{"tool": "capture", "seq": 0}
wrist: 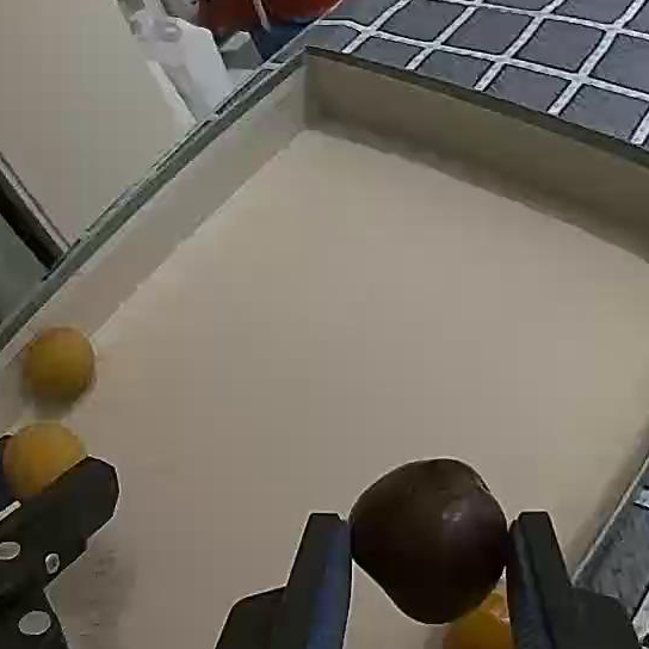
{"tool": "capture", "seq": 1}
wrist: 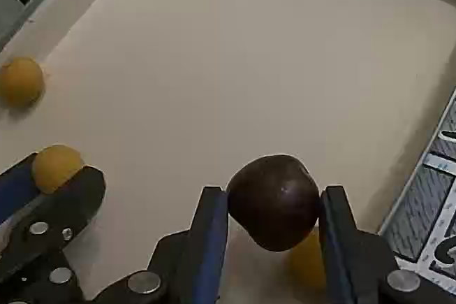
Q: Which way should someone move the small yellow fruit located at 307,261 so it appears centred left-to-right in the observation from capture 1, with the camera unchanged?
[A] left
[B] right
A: A
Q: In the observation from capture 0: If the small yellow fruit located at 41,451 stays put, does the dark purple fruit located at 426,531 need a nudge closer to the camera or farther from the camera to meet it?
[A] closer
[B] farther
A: B
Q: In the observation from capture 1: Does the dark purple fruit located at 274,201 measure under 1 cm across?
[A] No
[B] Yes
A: A
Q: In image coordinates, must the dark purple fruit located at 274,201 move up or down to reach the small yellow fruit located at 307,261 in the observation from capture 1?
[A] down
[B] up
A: A
